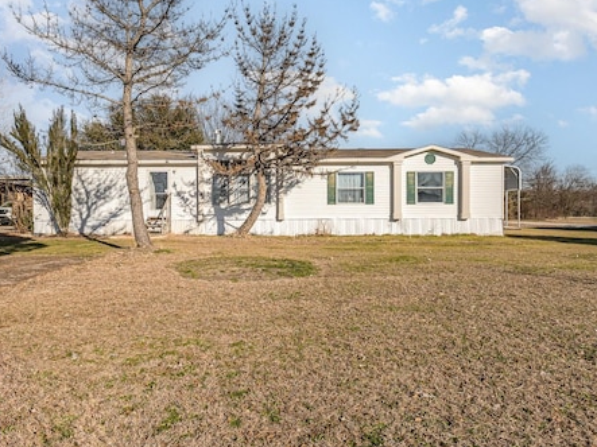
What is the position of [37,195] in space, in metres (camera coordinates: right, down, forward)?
(-9.37, -0.99, 17.95)

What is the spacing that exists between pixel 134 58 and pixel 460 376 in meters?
10.9

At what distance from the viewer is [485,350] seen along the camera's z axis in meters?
4.55

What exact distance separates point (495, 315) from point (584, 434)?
3039 millimetres

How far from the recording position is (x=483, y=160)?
1852 cm

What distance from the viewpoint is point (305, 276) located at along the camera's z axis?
897cm

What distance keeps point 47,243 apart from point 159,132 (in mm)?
5716

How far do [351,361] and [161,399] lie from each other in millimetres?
1568

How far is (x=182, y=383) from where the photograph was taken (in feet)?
12.2

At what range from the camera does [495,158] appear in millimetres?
18620

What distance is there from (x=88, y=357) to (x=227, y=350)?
1.16 meters

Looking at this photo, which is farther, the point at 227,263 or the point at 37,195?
the point at 37,195

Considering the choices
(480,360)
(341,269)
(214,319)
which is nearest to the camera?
(480,360)

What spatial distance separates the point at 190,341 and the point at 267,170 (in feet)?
44.7

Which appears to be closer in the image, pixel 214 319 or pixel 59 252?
pixel 214 319

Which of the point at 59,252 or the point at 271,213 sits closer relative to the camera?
the point at 59,252

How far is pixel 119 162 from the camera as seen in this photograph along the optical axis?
18087mm

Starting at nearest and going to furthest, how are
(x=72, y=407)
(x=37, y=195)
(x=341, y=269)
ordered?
(x=72, y=407), (x=341, y=269), (x=37, y=195)

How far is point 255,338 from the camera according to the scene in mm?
4903

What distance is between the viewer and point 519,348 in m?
4.64

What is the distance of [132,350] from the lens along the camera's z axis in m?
4.46

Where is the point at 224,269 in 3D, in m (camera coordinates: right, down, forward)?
(-1.43, 0.89, 9.81)

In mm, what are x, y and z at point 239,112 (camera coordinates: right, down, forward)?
(-1966, -3676, 16822)
